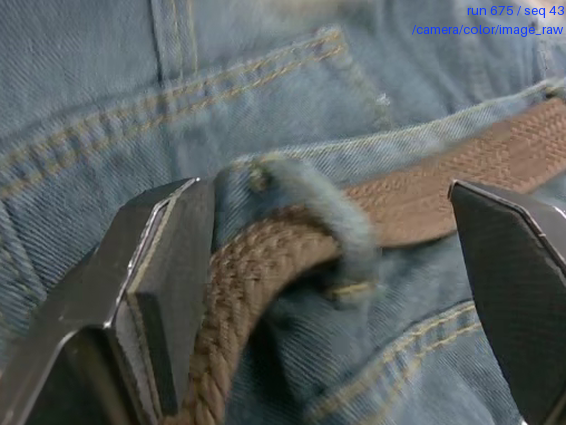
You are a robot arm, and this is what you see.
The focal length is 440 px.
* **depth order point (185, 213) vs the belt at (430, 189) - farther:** The belt at (430, 189)
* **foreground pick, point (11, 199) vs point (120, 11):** Point (11, 199)
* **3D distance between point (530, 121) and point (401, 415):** 5 inches
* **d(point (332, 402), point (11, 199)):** 3 inches
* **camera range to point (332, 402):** 4 inches
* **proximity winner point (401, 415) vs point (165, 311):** Point (165, 311)
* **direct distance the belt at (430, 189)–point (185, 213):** 3 inches
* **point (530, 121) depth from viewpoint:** 7 inches
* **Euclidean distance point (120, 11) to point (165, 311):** 4 inches
